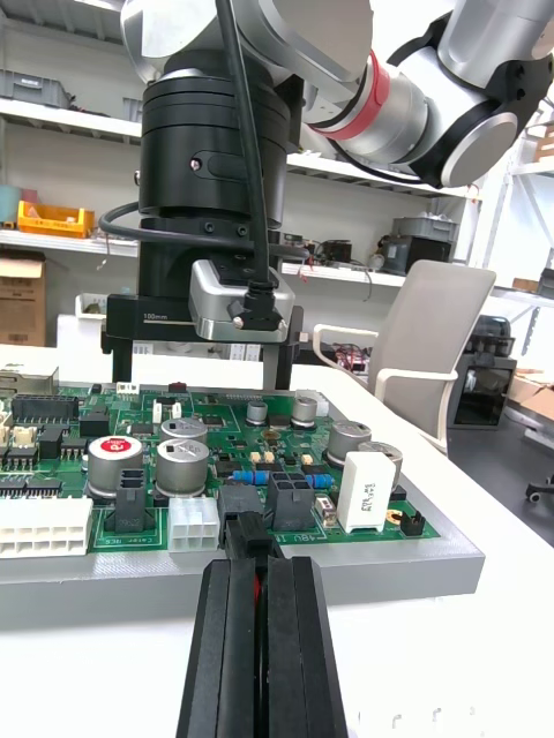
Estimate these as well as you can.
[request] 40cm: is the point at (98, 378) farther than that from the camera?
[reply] yes
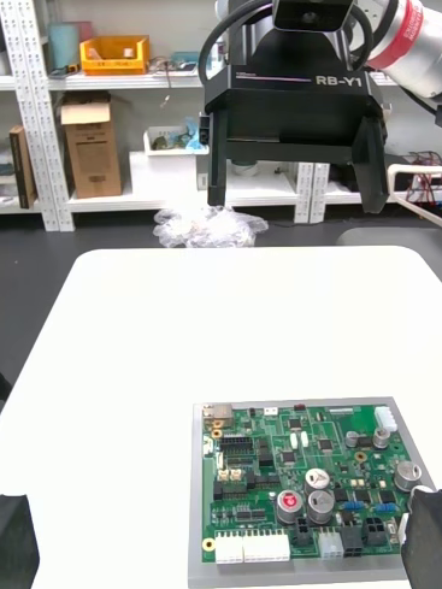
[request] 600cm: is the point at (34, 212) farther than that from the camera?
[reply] no
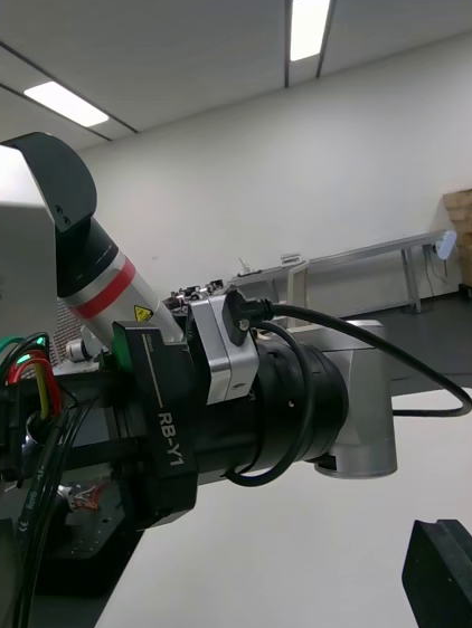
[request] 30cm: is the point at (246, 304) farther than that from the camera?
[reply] no
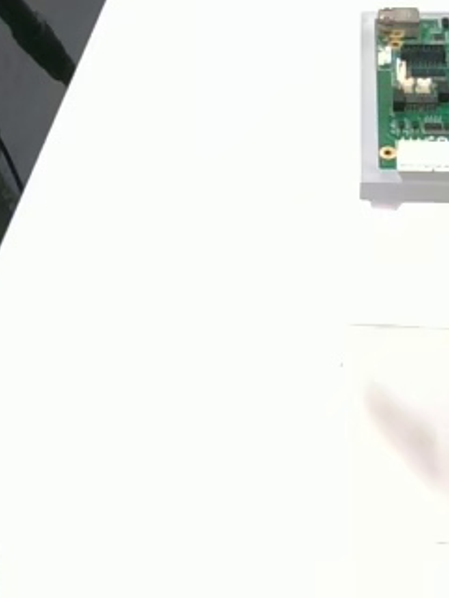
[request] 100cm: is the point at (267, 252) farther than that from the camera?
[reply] no
